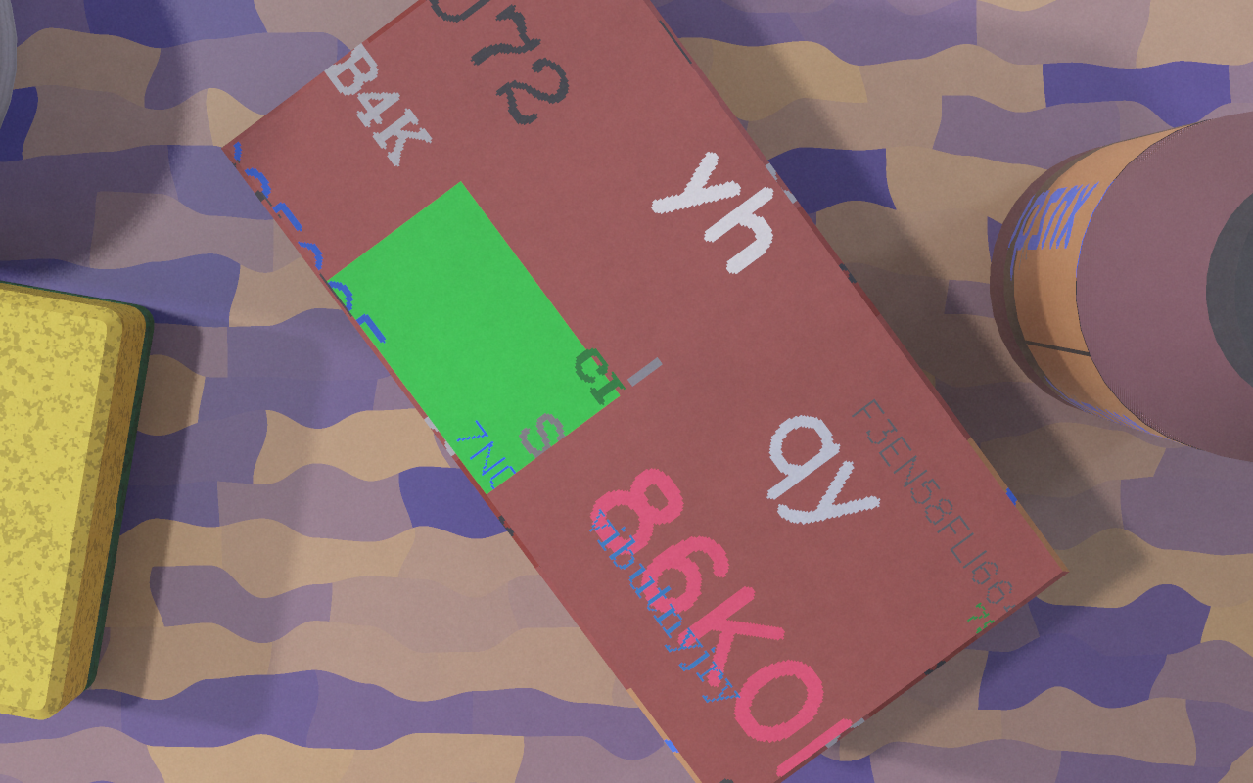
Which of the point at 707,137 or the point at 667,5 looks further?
the point at 667,5

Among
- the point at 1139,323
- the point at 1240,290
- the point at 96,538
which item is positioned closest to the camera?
the point at 1240,290

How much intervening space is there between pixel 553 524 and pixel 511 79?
6.1 cm

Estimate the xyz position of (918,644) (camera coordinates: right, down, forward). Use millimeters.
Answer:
(40, 35, 316)

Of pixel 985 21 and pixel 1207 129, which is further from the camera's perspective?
pixel 985 21

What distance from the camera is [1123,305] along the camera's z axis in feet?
0.969

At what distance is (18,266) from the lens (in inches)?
15.26

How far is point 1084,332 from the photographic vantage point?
312mm

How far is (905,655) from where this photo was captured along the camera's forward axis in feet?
1.038

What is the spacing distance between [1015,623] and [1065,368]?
0.067 m

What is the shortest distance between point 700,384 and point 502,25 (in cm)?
5.6

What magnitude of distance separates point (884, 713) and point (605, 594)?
3.68 inches

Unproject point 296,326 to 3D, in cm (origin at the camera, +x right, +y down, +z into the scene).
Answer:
(-5.6, -1.1, 38.8)

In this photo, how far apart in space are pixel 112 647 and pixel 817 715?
13.6cm

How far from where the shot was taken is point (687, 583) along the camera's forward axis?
1.036 ft

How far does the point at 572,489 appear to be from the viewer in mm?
315

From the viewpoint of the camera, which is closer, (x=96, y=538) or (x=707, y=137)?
(x=707, y=137)

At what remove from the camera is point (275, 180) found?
1.025 feet

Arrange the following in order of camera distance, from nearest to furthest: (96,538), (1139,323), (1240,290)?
(1240,290) → (1139,323) → (96,538)

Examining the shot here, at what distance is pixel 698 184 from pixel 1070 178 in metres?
0.069

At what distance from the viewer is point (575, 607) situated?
316 mm

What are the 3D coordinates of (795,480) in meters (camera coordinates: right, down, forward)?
(0.023, 0.012, 0.315)

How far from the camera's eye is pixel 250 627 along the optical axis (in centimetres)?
39.1
